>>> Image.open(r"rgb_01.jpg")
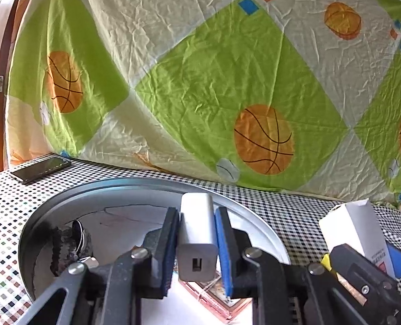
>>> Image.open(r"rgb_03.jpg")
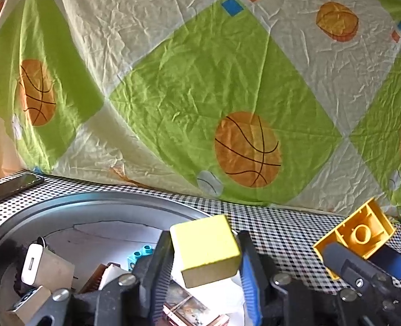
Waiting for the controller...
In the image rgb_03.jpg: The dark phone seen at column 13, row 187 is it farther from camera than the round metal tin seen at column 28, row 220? Yes
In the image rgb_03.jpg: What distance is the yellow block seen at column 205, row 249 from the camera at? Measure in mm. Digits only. 96
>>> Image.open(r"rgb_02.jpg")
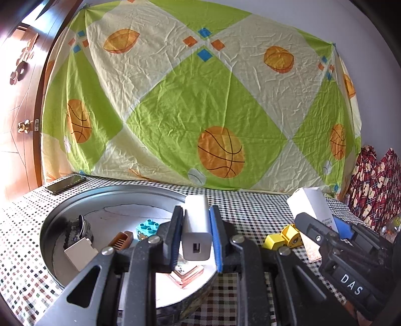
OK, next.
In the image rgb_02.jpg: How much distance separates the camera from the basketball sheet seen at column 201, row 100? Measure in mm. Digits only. 413
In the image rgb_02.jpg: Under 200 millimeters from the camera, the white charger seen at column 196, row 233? Yes
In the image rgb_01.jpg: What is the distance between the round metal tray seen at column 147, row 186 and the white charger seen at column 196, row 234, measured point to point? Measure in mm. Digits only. 220
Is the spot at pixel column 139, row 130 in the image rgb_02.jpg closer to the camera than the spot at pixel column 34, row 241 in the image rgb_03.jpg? No
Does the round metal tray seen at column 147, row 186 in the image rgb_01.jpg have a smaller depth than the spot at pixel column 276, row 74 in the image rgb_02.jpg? Yes
